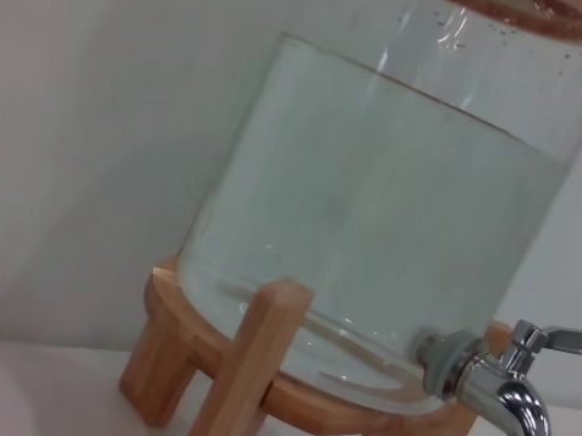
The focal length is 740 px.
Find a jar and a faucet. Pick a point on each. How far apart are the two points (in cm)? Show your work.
Jar: pixel (449, 60), depth ≈ 26.9 cm
Faucet: pixel (462, 373), depth ≈ 29.3 cm
Difference across the image ≈ 11.9 cm
Depth difference = 29.3 − 26.9 = 2.4 cm
Straight-line distance = √(difference across the image² + depth difference²) = √(11.9² + 2.4²) = 12.1 cm
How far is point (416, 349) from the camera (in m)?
0.301
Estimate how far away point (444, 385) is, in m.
0.296
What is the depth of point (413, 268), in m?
0.290
